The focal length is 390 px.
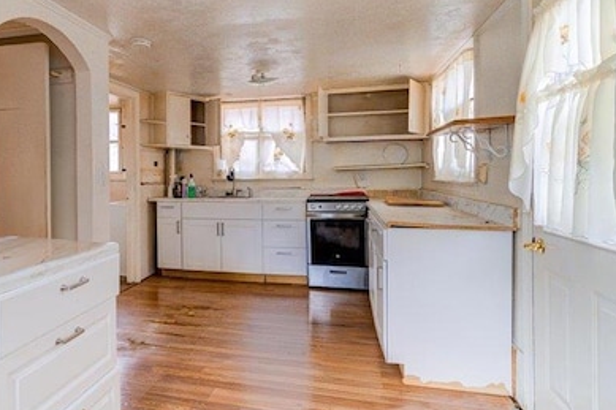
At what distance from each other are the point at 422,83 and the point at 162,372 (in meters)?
3.57

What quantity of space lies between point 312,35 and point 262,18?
0.47 meters

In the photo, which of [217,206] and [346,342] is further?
[217,206]

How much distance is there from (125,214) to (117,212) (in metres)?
0.19

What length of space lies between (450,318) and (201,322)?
6.10ft

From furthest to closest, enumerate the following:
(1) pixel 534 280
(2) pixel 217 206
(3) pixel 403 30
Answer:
(2) pixel 217 206 > (3) pixel 403 30 > (1) pixel 534 280

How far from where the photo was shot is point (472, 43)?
114 inches

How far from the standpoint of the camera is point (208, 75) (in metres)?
3.58

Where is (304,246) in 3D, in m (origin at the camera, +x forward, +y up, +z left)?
(4.30, -0.43, 0.09)

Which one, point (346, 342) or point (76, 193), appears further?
point (346, 342)

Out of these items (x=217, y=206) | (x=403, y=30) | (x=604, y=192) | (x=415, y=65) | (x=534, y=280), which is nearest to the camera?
(x=604, y=192)

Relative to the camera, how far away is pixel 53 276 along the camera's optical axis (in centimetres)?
118

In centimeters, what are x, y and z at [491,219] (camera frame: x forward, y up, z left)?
(251, -7, -104)

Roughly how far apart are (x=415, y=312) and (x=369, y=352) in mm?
567

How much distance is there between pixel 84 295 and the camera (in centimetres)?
134

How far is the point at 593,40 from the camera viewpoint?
4.85ft

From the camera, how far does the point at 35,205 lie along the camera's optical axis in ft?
7.31

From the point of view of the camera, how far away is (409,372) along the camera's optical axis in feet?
7.94

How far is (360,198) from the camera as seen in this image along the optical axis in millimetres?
4151

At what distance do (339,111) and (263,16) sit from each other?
8.06ft

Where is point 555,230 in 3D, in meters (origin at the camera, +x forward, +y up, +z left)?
(1.85, -0.10, -1.01)

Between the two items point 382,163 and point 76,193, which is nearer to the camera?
point 76,193

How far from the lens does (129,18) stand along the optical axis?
7.01 ft
